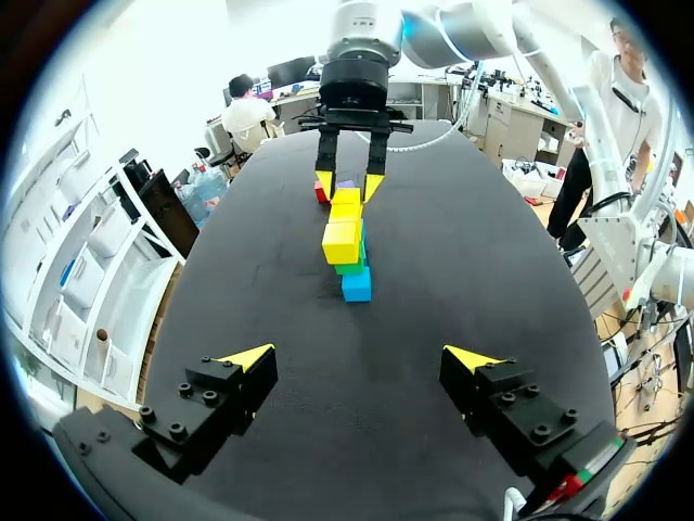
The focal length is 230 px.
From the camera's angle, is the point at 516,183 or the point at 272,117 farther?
the point at 272,117

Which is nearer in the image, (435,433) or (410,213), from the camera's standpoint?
(435,433)

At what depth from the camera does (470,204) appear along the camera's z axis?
36.4 cm

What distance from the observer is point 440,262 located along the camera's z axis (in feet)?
0.960

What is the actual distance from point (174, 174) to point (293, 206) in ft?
7.448

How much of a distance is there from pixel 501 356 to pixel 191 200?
7.283ft

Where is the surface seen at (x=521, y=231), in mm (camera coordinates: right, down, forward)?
(276, -57, 311)

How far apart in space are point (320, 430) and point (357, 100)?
13.26 inches

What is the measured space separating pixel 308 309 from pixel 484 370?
0.747ft

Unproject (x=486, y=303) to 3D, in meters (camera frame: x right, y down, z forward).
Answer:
(0.158, 0.047, 0.246)

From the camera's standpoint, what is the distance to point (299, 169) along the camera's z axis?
504mm

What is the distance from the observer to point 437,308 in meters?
0.251

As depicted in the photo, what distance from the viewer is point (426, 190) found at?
1.304 feet

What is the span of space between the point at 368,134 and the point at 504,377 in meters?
0.703

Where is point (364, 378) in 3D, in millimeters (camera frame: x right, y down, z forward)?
(7, 115, 212)

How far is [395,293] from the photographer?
271 millimetres

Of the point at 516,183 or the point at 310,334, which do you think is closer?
the point at 310,334

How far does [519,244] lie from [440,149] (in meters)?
0.347

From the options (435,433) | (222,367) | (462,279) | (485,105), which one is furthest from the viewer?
(485,105)

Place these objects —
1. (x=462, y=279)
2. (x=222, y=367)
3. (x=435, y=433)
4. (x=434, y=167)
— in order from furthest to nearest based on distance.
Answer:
(x=434, y=167)
(x=462, y=279)
(x=435, y=433)
(x=222, y=367)

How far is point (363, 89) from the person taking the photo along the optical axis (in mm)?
167

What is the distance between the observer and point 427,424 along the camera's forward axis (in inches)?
6.80

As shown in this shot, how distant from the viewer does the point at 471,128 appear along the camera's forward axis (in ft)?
6.607
